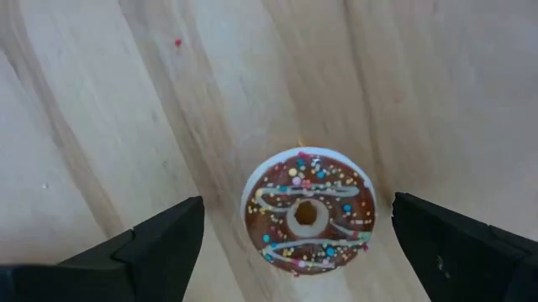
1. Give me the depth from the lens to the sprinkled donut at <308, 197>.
Approximately 9 cm
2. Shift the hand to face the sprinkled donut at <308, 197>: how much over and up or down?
0 cm right, 1 cm up
